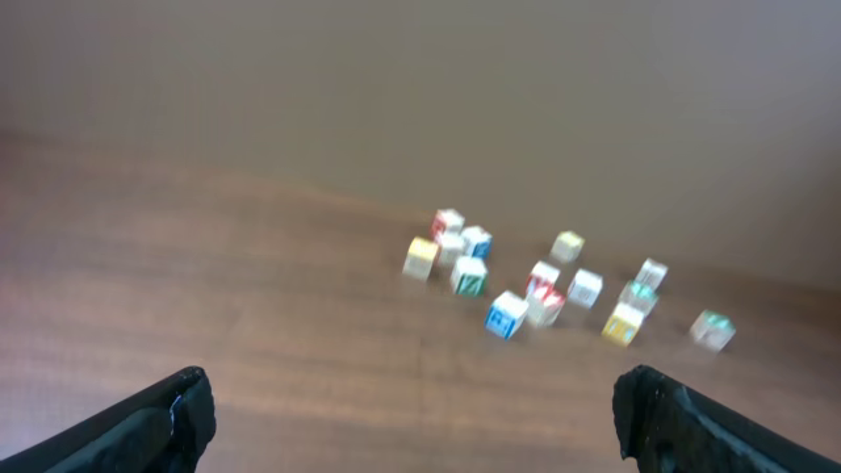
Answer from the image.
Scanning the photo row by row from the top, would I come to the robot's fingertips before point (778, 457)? Yes
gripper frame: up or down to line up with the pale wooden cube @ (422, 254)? Down
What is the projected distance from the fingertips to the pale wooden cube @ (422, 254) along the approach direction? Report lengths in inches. Roughly 13.9 inches
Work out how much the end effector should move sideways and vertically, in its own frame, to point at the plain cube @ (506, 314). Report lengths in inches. 3.4 inches right, then 7.3 inches down
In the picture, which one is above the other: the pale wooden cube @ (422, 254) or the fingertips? The pale wooden cube @ (422, 254)
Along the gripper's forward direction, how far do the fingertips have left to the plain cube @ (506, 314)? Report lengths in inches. Roughly 11.0 inches
